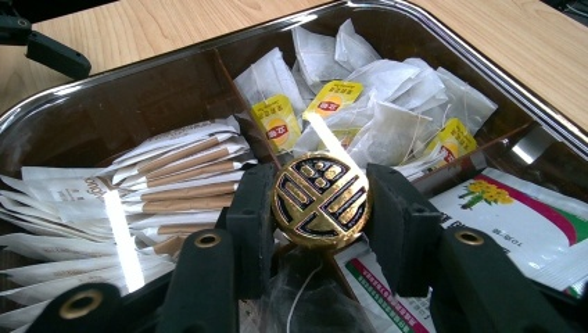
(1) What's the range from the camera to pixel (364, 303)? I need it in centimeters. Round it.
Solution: 13cm.
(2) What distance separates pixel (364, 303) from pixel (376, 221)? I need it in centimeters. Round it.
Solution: 6cm.
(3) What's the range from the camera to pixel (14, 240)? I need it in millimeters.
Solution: 123mm.
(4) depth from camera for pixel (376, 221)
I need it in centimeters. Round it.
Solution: 9cm.
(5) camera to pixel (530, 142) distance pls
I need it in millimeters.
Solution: 152mm.
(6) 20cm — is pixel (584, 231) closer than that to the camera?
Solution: Yes.
